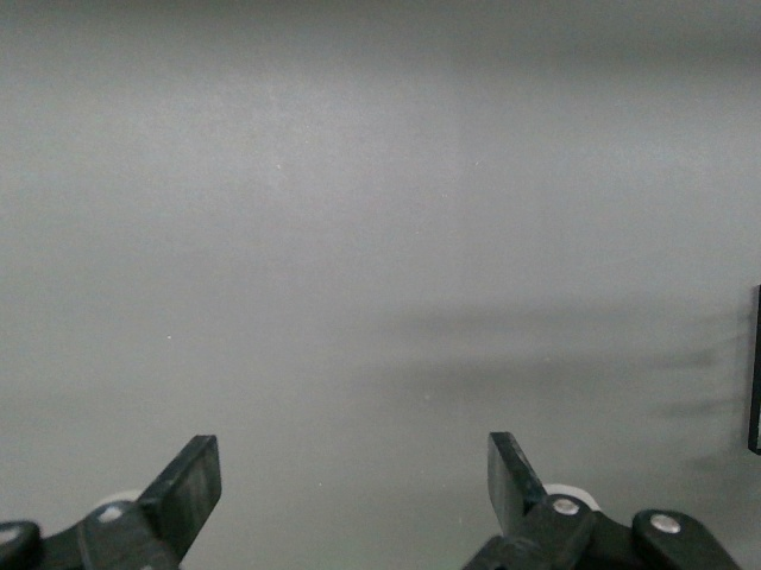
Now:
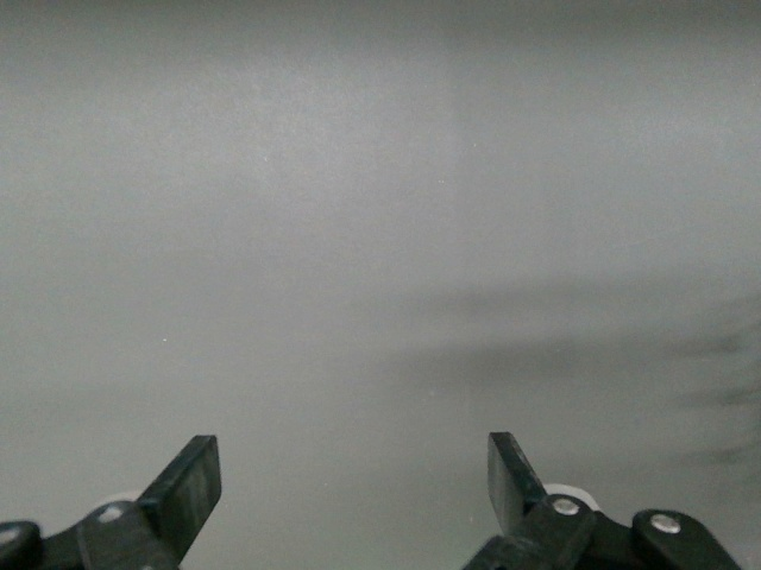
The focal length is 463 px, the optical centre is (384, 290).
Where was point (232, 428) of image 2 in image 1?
[231, 429]
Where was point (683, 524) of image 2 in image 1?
on the gripper
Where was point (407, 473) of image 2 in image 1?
[401, 476]
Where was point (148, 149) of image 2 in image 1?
[164, 151]
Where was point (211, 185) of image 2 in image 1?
[223, 190]
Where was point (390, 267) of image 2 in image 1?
[393, 275]
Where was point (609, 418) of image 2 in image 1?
[594, 426]
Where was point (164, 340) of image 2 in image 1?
[168, 338]
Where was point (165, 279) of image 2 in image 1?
[173, 279]
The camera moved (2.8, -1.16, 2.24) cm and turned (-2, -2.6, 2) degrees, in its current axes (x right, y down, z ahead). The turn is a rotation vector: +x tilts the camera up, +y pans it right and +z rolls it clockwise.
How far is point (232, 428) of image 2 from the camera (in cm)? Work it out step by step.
Match in image 1: (231, 429)
Lens distortion: small
With the camera's turn undone = (231, 429) rotated by (2, 2.6, -2) degrees = (260, 415)
Disparity in x = 260 - 232 = 28 px
Pixels from centre = 260 - 384 = -124 px
Depth = (focal length · move right - pixels from centre · move ahead) / disparity = (463 · 2.8 - (-124) · 2.24) / 28 = (1296.4 - (-277.76)) / 28 = 1574.16 / 28 = 56.2 cm
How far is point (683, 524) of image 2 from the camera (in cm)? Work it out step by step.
Match in image 1: it moves with the camera, so can't triangulate
Estimated depth ≈ 9.4 cm
